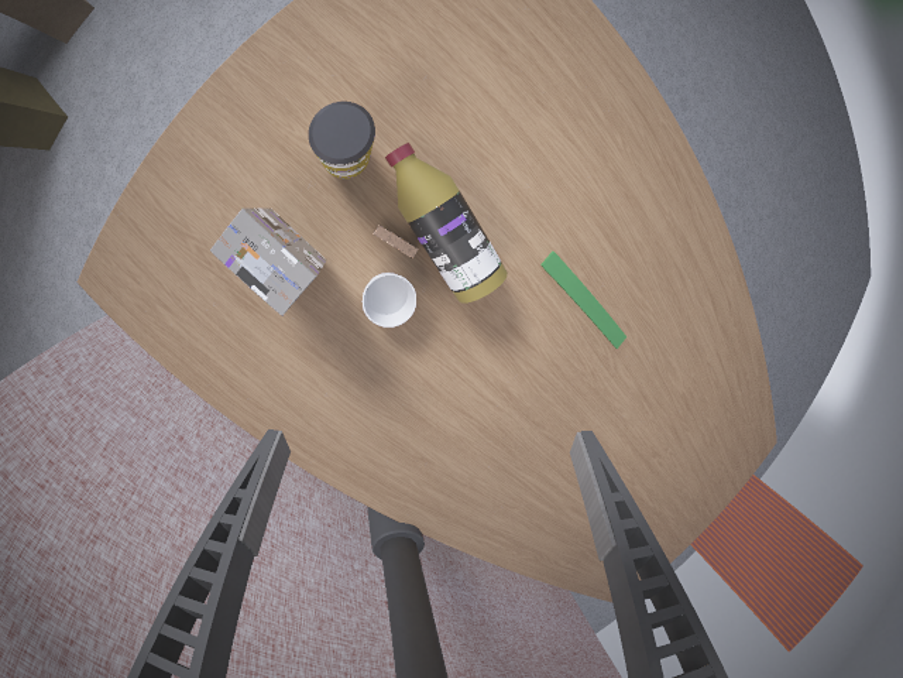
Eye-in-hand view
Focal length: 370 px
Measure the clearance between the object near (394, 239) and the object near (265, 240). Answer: roughly 6.0 cm
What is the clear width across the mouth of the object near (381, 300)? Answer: roughly 5.7 cm
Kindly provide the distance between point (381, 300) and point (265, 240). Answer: roughly 17.4 cm
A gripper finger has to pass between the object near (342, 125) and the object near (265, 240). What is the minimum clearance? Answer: roughly 7.3 cm
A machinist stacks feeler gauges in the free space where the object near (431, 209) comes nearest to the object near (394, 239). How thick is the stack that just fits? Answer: roughly 0.8 cm
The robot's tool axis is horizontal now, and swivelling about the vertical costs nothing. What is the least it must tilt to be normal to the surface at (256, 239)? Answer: roughly 90°
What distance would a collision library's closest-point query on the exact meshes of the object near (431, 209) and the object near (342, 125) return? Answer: roughly 1.5 cm
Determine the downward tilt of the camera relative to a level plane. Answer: roughly 66°
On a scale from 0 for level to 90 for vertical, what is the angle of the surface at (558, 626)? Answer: roughly 90°
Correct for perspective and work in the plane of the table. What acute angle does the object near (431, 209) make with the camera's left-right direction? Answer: roughly 58°
